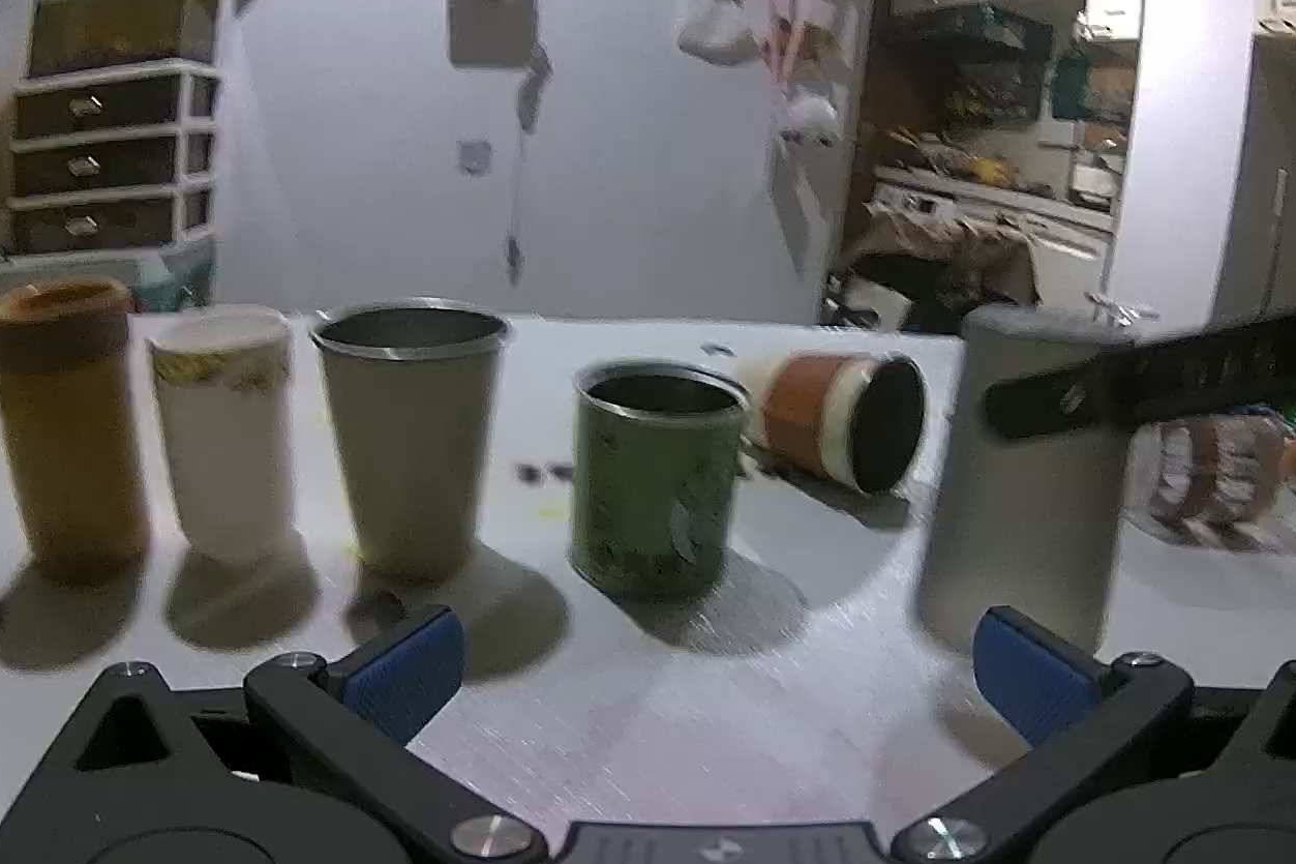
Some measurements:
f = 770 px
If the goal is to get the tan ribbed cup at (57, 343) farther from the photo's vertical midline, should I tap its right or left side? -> Right.
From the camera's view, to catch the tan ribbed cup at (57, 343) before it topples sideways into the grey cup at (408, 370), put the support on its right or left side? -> Right.
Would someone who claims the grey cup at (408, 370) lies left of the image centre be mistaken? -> No.
